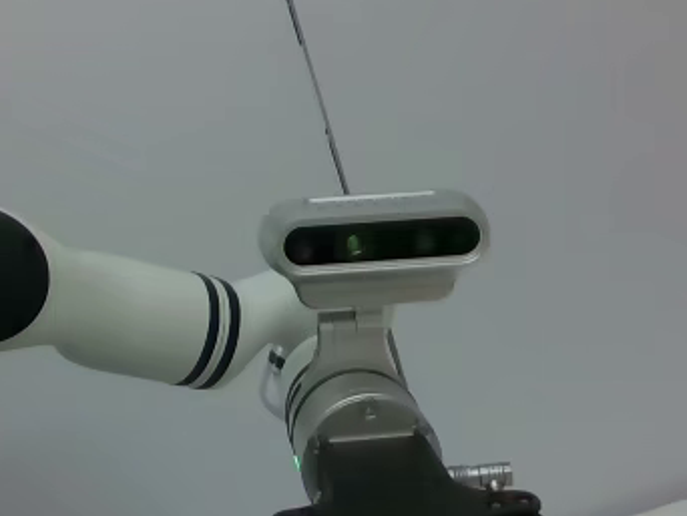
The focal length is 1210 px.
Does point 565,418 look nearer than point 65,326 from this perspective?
No

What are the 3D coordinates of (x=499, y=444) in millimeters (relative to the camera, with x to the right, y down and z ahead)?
(117, 141, 918)

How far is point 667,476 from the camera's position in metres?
0.932

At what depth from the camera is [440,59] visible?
2.919 feet

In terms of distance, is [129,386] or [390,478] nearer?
[390,478]

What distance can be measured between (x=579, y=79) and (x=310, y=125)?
200mm

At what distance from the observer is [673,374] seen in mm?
928

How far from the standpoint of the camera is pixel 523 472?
920mm

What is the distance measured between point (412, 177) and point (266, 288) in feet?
0.955

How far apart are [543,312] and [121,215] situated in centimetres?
31.9

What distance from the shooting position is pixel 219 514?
889mm

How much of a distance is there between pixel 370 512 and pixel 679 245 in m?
0.523

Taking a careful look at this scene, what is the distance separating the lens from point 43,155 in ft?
2.788

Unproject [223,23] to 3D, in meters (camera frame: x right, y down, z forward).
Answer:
(-0.085, -0.166, 0.865)

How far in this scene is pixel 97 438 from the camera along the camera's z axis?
2.859 feet

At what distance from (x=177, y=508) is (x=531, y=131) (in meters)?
0.379

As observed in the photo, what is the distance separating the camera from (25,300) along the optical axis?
516mm

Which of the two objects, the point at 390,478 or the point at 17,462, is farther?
the point at 17,462

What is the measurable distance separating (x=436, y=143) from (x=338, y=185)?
78mm

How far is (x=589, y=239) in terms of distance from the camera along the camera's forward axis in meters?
0.913

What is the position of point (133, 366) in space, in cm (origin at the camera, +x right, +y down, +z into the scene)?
(-10.2, 5.2, 58.2)
